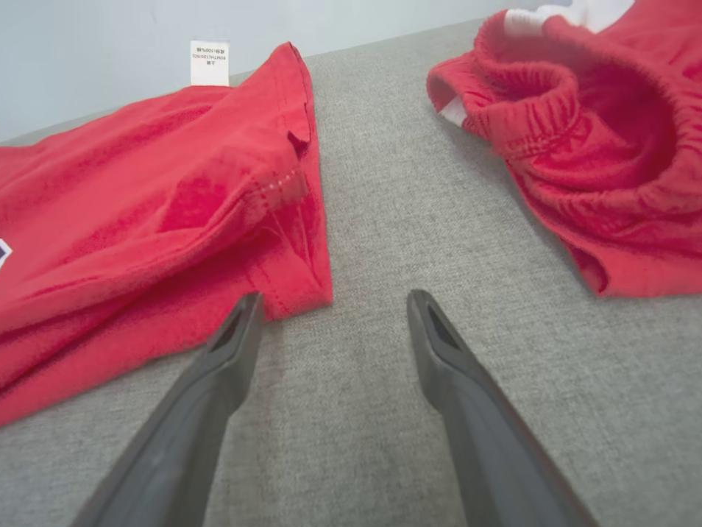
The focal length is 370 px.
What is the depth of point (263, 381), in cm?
10.4
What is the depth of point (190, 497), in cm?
6.4
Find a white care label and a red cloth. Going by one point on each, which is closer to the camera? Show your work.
White care label: pixel (209, 59), depth ≈ 24.2 cm
Red cloth: pixel (127, 175), depth ≈ 18.7 cm
Compare the depths: 18.7 < 24.2
Closer: red cloth
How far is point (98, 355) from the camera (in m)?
0.121
